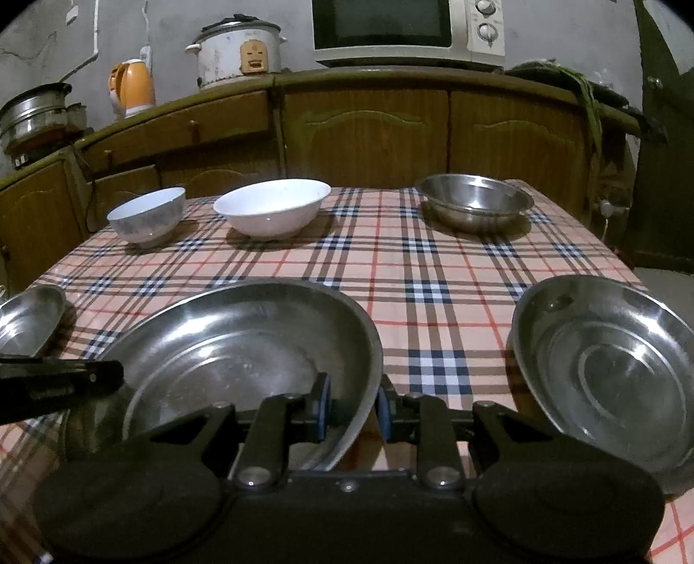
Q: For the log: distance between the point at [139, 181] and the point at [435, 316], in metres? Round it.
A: 0.94
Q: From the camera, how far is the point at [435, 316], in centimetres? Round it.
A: 26
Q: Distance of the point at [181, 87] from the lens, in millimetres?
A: 1013
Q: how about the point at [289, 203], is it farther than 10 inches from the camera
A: Yes
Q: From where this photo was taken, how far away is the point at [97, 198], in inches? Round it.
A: 32
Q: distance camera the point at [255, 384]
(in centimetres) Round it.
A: 19
